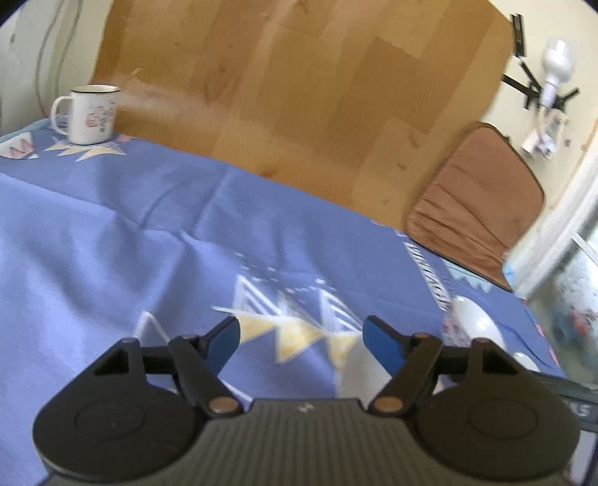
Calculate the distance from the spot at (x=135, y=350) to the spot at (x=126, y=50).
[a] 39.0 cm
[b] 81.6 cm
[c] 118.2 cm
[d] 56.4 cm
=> [d] 56.4 cm
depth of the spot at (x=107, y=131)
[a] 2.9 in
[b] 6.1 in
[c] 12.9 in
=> [c] 12.9 in
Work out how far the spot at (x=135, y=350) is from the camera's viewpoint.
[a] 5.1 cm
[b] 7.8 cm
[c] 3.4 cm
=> [b] 7.8 cm
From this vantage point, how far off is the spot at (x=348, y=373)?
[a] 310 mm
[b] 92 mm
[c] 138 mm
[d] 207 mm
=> [d] 207 mm
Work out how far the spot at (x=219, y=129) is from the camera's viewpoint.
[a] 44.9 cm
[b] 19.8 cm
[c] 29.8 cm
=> [a] 44.9 cm
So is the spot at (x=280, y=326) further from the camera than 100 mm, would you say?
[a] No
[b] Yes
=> [b] Yes
